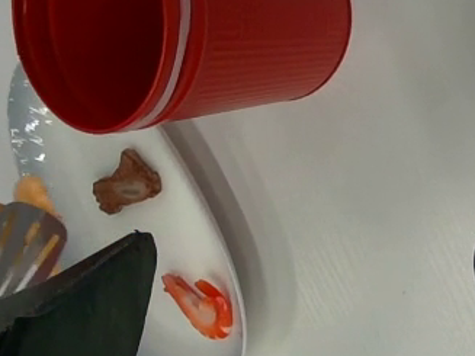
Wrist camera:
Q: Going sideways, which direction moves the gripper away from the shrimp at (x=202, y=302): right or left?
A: Right.
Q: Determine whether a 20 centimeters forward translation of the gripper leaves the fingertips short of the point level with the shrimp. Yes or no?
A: No.
